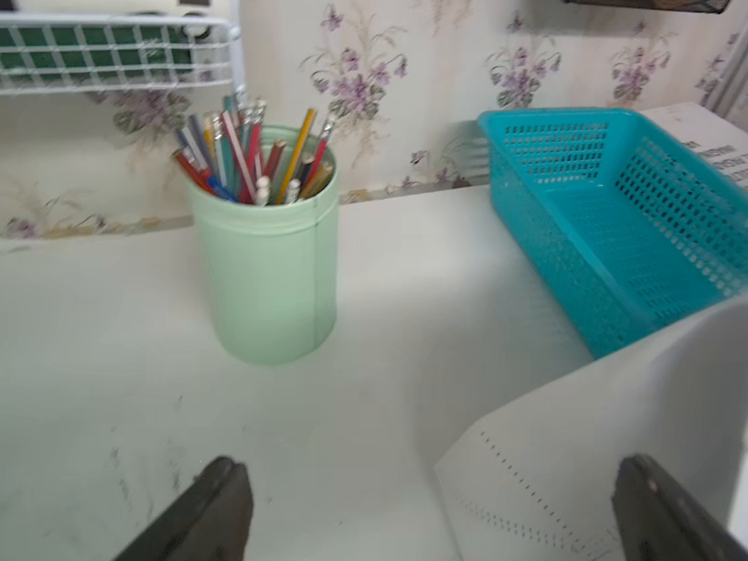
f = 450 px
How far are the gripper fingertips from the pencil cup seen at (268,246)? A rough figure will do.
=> 23 centimeters from the fingertips.
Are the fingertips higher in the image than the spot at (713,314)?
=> No.
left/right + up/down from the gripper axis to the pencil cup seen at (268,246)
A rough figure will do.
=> It's 11 centimeters to the left and 6 centimeters down in the gripper's frame.
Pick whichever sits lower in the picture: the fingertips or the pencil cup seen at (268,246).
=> In the picture, the fingertips appear lower than the pencil cup seen at (268,246).
